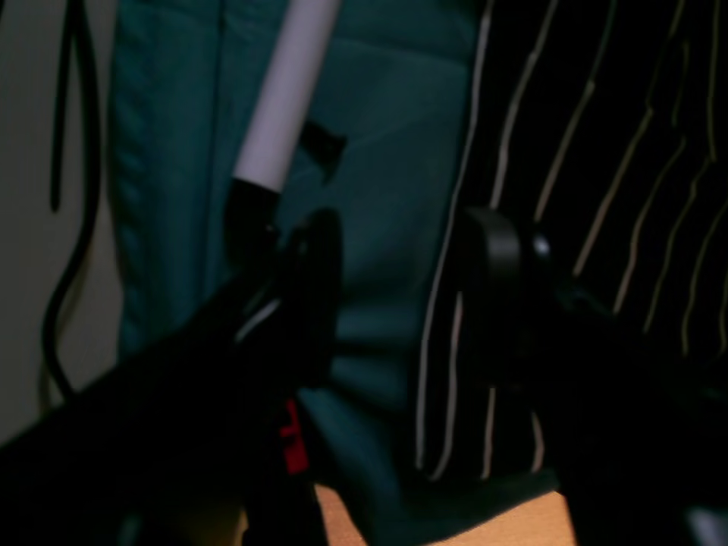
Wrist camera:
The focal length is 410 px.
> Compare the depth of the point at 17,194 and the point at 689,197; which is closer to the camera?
point at 17,194
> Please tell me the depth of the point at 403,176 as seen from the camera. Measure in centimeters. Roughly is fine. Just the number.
17
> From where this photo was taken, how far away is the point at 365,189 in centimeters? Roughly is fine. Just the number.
17
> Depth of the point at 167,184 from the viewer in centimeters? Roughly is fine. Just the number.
15
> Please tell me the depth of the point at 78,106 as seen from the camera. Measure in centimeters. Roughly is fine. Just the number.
15
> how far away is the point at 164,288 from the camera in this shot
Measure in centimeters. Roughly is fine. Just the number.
15
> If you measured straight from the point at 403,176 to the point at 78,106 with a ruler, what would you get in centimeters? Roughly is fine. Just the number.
11
